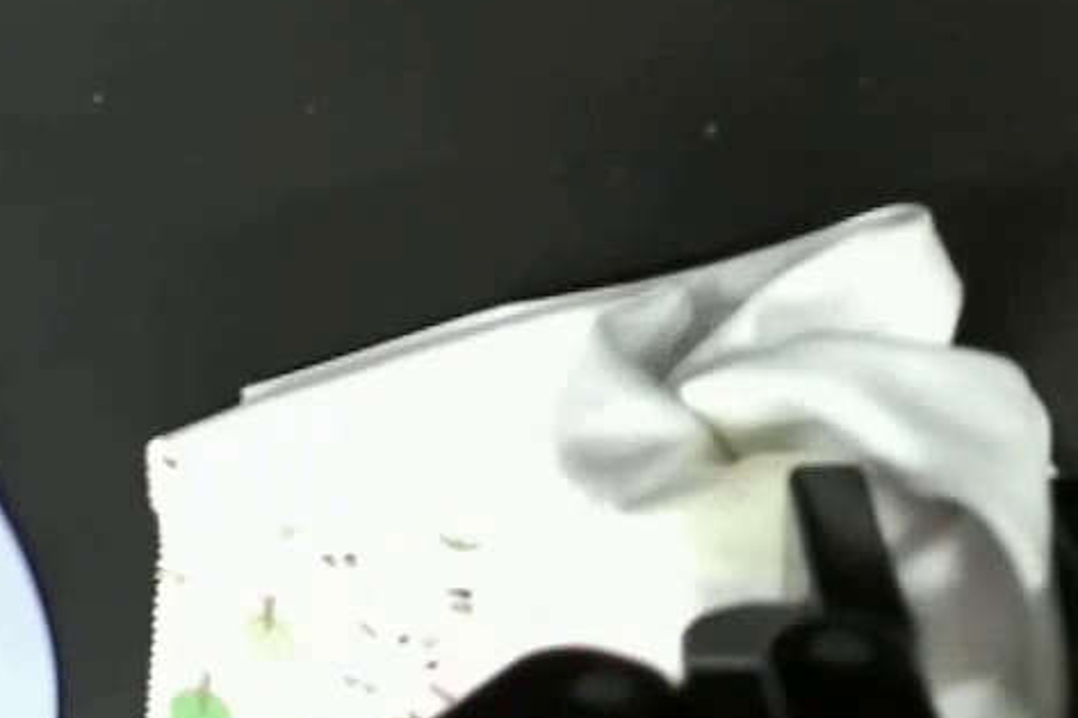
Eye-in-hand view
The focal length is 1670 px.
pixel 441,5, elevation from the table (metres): 0.000
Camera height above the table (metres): 0.191
